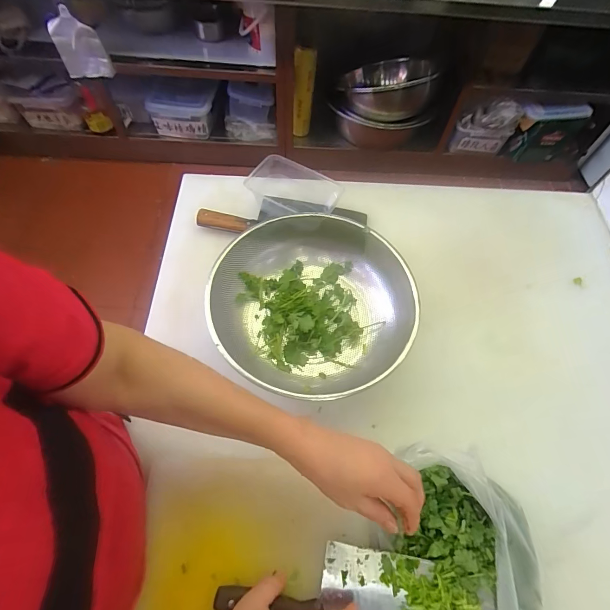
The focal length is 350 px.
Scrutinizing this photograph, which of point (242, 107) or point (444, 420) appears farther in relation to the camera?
point (242, 107)

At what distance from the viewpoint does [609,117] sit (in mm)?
1608

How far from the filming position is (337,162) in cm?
191.9

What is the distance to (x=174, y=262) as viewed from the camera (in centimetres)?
65.9

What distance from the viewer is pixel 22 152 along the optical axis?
1.74 metres

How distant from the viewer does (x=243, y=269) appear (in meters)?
0.60

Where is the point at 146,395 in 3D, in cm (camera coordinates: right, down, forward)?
(-15.1, 8.6, 33.6)

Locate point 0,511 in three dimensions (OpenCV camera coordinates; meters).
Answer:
(-0.151, 0.102, 0.177)

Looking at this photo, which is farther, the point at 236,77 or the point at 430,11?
the point at 236,77

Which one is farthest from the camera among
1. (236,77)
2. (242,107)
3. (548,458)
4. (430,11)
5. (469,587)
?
(242,107)

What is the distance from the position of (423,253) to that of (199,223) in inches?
17.25

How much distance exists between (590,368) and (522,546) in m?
0.31

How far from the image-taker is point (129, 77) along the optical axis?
1.40 m

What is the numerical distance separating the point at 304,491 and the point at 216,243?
1.476 feet

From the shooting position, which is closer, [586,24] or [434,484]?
[434,484]

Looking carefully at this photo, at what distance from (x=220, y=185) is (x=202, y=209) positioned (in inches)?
3.44

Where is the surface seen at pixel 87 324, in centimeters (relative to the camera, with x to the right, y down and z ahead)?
(-17.3, 1.5, 28.2)

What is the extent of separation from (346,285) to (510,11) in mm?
1458

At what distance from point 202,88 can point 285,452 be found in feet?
5.48

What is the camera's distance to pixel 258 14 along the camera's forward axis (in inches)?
52.16

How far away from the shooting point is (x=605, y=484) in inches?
18.91

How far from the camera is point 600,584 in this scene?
0.44 meters

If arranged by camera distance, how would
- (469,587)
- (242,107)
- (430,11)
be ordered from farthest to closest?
(242,107) → (430,11) → (469,587)
